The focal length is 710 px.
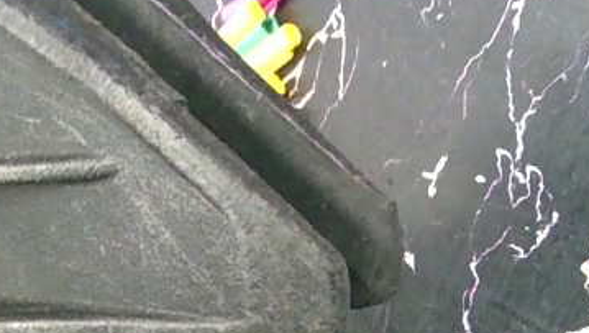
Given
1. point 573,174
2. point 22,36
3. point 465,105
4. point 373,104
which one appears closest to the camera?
point 22,36

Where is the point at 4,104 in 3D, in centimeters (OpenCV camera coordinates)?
(-3.9, -0.9, 9.3)

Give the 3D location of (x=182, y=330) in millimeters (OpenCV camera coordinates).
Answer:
(-14, 21, 89)

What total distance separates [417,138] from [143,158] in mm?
216

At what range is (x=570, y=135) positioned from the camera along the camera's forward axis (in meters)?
0.25

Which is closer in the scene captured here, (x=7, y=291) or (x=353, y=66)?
(x=7, y=291)

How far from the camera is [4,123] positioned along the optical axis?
9.4cm

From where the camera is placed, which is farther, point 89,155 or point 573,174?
point 573,174

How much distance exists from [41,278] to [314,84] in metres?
0.25

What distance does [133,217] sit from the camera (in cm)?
9.0

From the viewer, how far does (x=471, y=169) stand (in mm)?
276

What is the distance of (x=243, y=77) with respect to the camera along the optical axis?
0.343ft

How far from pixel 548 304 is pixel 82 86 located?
0.20 meters

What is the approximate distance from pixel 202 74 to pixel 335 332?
0.136 ft

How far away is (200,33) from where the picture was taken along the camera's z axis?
108 millimetres

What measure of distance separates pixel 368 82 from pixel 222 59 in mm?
215

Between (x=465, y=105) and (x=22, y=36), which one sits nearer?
(x=22, y=36)

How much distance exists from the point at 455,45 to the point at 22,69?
21.9 cm

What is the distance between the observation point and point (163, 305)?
0.300 ft

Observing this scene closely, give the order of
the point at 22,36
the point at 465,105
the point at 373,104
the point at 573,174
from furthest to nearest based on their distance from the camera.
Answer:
the point at 373,104 → the point at 465,105 → the point at 573,174 → the point at 22,36

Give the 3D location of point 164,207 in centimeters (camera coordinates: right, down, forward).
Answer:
(-1.6, 0.5, 8.9)

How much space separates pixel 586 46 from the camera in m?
0.25

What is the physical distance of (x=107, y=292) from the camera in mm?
94
